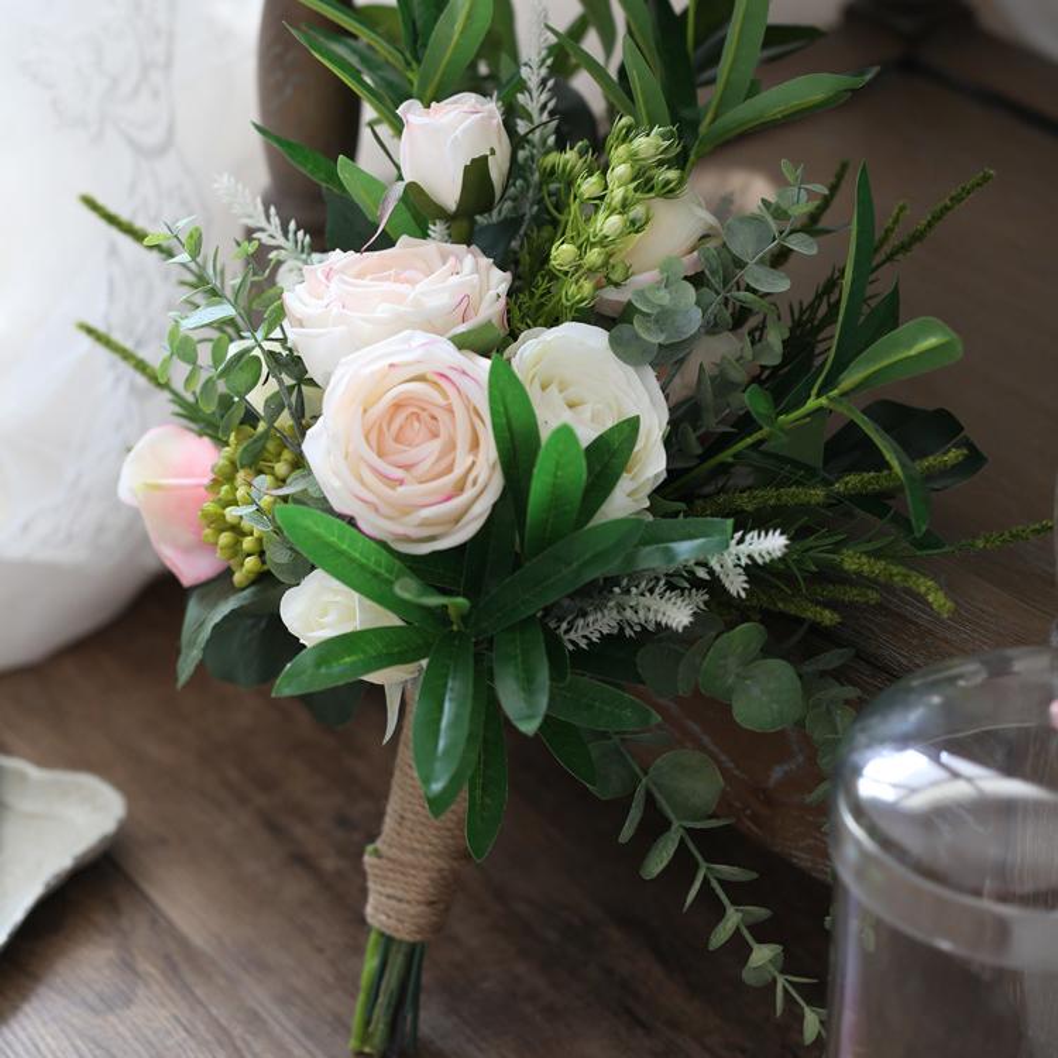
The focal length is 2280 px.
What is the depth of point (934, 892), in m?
0.722
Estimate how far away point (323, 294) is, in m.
0.829
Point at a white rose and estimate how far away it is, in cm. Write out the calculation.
Pixel: (391, 298)
Edges: (289, 320), (507, 272)
Apparent size = √((507 − 289)² + (320 − 272)²) = 223 px
True size ≈ 8.0 cm
Distance from the camera = focal length × true size / apparent size = 2280 × 8.0 / 223 = 81.8 cm
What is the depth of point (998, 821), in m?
0.734
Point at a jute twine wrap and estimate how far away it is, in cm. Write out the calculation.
Pixel: (412, 854)
Edges: (409, 938), (415, 684)
Apparent size = √((415 − 409)² + (938 − 684)²) = 254 px
True size ≈ 10.7 cm
Distance from the camera = focal length × true size / apparent size = 2280 × 10.7 / 254 = 96.0 cm
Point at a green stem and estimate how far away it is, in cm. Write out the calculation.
Pixel: (710, 876)
Edges: (611, 732), (823, 1037)
Apparent size = √((823 − 611)² + (1037 − 732)²) = 371 px
True size ≈ 13.9 cm
Distance from the camera = focal length × true size / apparent size = 2280 × 13.9 / 371 = 85.4 cm
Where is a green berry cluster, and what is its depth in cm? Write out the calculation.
Pixel: (600, 215)
Edges: (538, 325), (651, 129)
Apparent size = √((651 − 538)² + (325 − 129)²) = 226 px
True size ≈ 8.3 cm
Distance from the camera = focal length × true size / apparent size = 2280 × 8.3 / 226 = 83.7 cm
